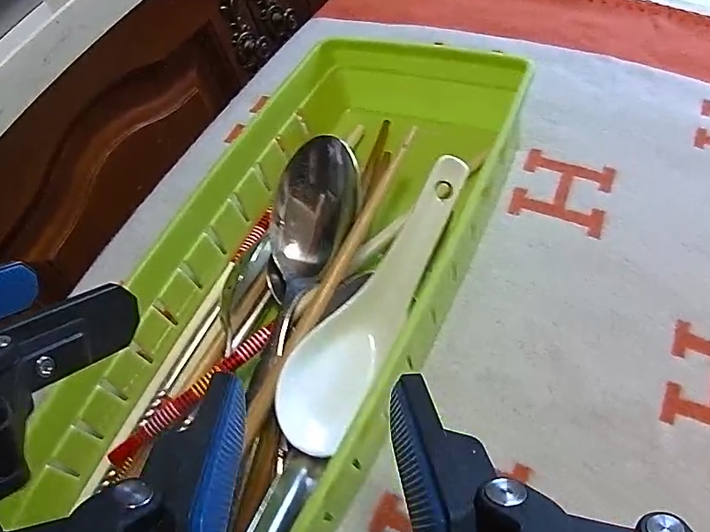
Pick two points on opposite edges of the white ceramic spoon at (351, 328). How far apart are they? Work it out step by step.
Real size ~ 12.3 cm
Opposite edges: (290, 443), (445, 156)
Size in pixels = sqrt((445 - 290)**2 + (443 - 156)**2) = 326 px
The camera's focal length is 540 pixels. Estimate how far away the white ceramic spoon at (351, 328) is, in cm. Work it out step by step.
Distance = focal length * real size / size in pixels = 540 * 12.3 / 326 = 20.4 cm
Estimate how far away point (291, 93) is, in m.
0.267
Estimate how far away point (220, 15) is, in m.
0.473
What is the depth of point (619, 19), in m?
0.299
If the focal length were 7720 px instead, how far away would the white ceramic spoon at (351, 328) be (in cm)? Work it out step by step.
Distance = focal length * real size / size in pixels = 7720 * 12.3 / 326 = 291.3 cm
